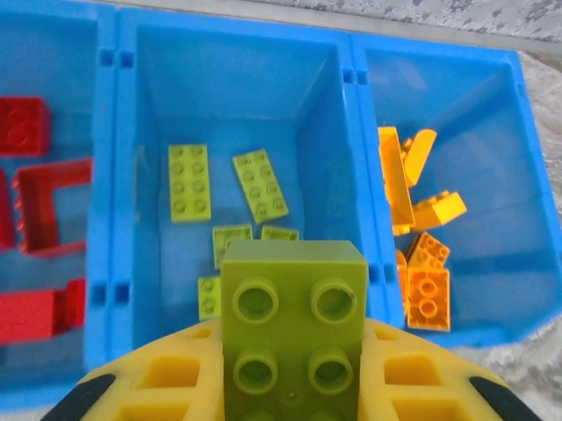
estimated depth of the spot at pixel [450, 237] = 341 mm
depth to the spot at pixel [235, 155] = 317 mm
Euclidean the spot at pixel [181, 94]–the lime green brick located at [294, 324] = 245 mm
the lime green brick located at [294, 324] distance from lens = 69 mm
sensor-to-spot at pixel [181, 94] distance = 269 mm
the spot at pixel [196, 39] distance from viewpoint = 218 mm
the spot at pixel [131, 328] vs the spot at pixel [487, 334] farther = the spot at pixel [487, 334]
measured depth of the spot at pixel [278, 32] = 228 mm
